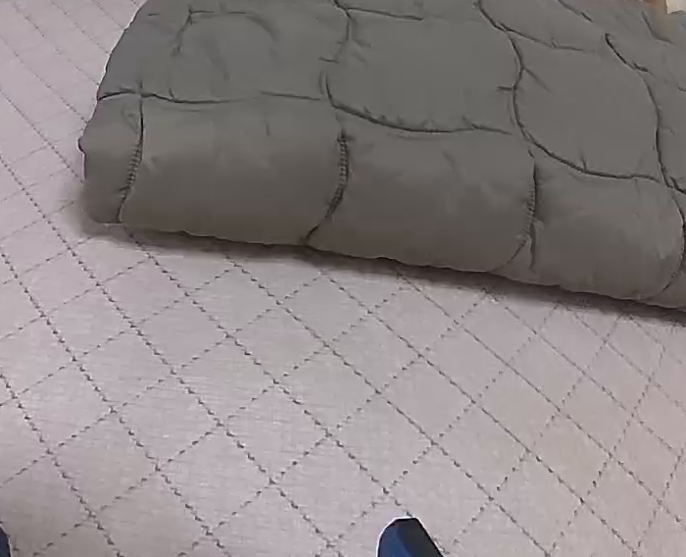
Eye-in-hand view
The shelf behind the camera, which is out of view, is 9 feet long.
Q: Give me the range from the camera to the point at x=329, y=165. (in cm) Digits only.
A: 27.9
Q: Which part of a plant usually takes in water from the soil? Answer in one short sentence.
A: The roots usually take in water from the soil.
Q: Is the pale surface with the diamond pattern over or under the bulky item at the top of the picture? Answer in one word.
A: Under
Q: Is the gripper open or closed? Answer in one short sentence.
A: The gripper is open.
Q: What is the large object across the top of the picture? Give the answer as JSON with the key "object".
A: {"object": "folded grey-brown quilted fabric item"}
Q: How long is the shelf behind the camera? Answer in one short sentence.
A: The shelf is 9 feet long.
